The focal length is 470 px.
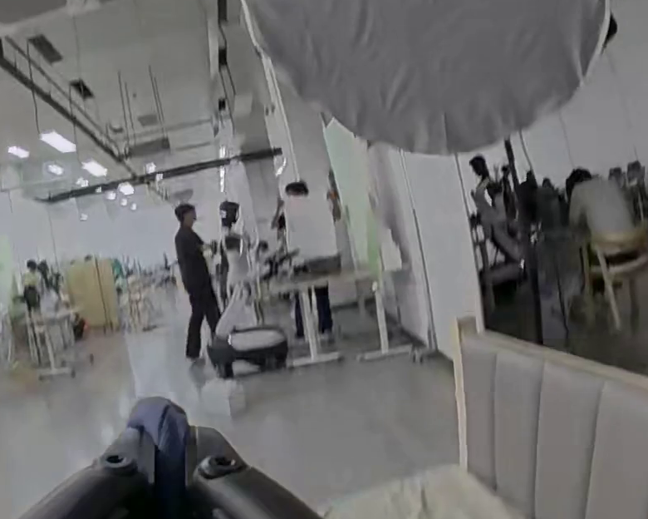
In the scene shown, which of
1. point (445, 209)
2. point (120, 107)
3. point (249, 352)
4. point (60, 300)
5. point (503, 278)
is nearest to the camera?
point (445, 209)

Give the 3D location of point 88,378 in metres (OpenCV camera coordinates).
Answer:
(-2.459, 1.337, 4.521)

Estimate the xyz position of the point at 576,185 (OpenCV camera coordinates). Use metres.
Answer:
(2.079, -0.535, 3.530)

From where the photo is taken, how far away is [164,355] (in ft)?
17.344

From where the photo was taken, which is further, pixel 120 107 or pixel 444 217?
pixel 120 107

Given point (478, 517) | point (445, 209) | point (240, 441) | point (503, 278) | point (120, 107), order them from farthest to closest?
1. point (120, 107)
2. point (503, 278)
3. point (445, 209)
4. point (240, 441)
5. point (478, 517)

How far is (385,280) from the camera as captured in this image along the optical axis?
461.9 cm

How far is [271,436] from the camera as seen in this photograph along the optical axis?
8.803 feet

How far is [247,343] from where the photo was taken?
13.178 ft

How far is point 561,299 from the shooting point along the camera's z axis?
3.946 metres

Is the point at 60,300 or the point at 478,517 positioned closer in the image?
the point at 478,517

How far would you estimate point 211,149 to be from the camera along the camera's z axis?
7.719 m

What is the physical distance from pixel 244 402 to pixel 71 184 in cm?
541.7

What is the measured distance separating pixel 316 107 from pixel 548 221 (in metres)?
3.465

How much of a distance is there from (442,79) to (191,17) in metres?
7.013

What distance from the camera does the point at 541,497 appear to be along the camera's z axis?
826 mm

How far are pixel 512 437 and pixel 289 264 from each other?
3.431m

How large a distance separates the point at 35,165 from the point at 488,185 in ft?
21.701

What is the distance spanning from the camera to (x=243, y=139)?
24.734ft

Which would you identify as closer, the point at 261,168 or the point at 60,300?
the point at 60,300

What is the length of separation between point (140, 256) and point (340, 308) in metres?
3.427

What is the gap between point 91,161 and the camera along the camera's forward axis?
6958 millimetres

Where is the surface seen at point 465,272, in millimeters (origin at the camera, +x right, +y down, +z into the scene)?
(859, 81, 2813)
